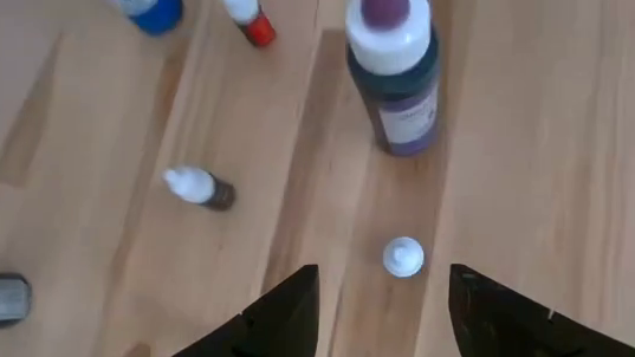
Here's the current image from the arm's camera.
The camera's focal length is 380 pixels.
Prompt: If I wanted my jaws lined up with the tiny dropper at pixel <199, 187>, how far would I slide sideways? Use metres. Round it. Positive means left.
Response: 0.09

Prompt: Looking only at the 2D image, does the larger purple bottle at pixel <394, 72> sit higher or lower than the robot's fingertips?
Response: higher

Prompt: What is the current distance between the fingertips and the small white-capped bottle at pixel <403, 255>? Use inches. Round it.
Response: 2

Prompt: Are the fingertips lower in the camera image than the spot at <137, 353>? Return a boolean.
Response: false

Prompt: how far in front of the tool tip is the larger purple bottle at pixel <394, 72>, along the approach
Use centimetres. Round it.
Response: 4

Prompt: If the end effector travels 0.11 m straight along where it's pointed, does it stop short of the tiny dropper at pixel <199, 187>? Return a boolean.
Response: false

